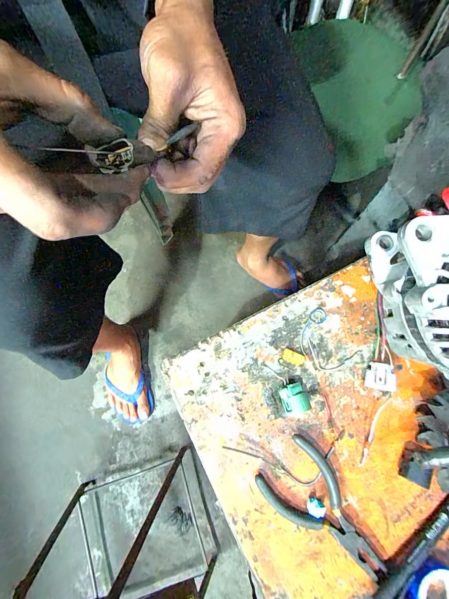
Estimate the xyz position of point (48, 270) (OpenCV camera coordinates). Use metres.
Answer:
(-0.243, -0.039, 0.388)

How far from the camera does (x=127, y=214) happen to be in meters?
0.881

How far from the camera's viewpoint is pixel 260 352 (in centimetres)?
31.0

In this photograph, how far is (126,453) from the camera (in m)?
0.720

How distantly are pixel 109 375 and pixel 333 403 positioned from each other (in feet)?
1.948

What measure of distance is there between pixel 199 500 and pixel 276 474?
1.775ft

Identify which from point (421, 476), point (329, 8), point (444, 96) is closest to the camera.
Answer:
point (421, 476)

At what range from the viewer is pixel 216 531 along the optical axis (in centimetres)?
68.6

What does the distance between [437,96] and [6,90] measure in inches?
18.30

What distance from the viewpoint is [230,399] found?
0.973 ft

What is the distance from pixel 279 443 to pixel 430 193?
0.405 metres

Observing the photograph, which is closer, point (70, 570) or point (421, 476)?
point (421, 476)

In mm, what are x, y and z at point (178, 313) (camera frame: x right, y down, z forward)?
(-132, 41, 810)

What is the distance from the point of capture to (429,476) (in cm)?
26.9

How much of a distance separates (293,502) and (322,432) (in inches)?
2.83

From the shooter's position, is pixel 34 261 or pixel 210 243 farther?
pixel 210 243

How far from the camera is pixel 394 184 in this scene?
0.464m

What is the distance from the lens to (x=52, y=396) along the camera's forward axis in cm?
75.7

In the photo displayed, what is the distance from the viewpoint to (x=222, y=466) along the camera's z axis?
0.279 meters

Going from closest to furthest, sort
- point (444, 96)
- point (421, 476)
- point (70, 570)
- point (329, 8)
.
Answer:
point (421, 476), point (444, 96), point (70, 570), point (329, 8)

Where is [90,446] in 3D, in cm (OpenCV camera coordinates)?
(-34.6, 37.9, 72.4)

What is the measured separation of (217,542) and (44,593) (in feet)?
1.331

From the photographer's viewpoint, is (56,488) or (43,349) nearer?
(43,349)
